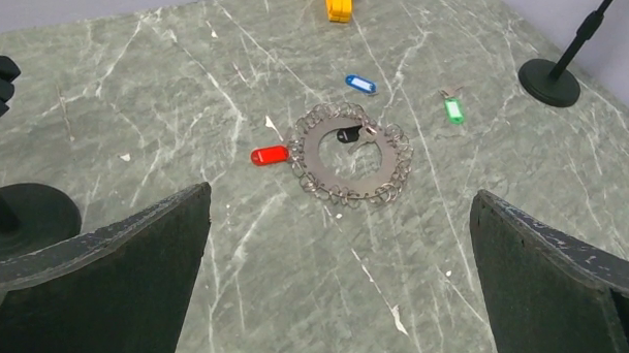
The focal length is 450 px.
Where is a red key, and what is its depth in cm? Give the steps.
Pixel: (272, 155)
Edge pixels: (251, 158), (288, 152)
Span in pixels = √((288 - 251)² + (158 - 152)²) = 37 px
Real span ≈ 4.6 cm
Depth = focal length · real span / span in pixels = 450 · 4.6 / 37 = 55.9 cm
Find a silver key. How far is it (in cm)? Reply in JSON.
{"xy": [366, 134], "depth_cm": 62.0}
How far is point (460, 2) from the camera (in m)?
0.899
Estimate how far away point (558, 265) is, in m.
0.085
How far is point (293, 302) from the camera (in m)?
0.455
